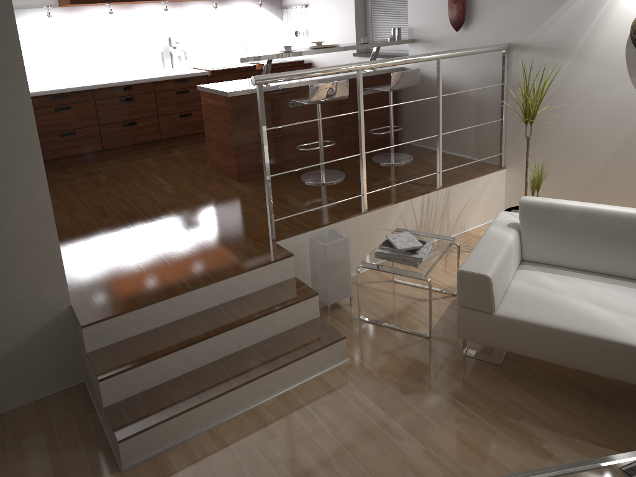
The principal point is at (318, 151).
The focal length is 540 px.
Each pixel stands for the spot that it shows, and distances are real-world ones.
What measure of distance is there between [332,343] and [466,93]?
2.81m

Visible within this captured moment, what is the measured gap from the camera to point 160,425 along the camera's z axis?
240cm

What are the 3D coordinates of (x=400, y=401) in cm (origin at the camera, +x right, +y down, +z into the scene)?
(40, 121, 264)

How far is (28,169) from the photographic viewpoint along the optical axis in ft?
8.53

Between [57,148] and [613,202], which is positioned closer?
[613,202]

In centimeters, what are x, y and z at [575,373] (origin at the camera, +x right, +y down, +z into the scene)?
(131, 113, 276)

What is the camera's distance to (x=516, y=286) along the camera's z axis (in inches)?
112

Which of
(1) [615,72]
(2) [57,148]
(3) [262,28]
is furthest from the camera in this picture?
(3) [262,28]

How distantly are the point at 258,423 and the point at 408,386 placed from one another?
77 cm

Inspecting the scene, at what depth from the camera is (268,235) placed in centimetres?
356

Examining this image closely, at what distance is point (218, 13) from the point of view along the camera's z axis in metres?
6.74

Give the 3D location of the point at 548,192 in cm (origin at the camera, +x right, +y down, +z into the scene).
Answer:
(185, 33, 437)

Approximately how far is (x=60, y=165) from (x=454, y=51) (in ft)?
13.1

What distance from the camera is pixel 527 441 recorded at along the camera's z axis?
236 centimetres

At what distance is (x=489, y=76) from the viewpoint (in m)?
4.64

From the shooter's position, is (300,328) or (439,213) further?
(439,213)

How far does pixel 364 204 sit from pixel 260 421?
1.69 meters

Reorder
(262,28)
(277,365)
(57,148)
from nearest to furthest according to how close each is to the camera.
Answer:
(277,365)
(57,148)
(262,28)

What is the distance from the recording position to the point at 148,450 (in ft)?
7.82

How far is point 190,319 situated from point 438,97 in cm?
238

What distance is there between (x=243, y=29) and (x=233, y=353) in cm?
491

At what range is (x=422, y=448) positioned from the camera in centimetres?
236

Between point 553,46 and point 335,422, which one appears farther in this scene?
point 553,46
